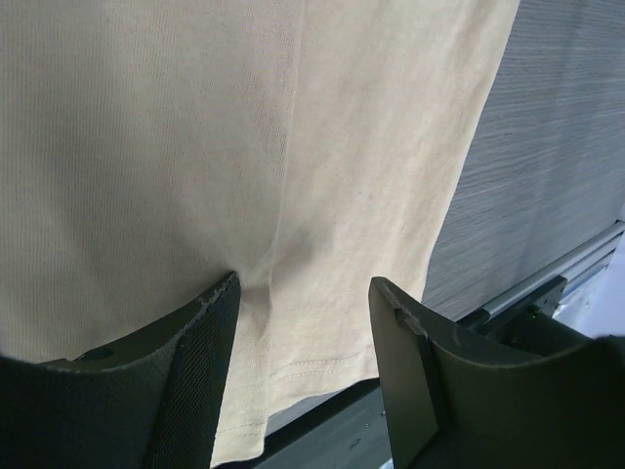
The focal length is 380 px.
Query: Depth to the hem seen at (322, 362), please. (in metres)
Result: 0.212 m.
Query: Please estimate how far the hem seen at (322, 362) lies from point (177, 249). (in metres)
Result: 0.116 m.
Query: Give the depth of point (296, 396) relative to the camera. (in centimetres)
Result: 20.9 cm.
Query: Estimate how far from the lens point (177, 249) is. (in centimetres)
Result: 13.1 cm.
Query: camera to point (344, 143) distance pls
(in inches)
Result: 6.2 in.
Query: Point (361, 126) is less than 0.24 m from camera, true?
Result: Yes.
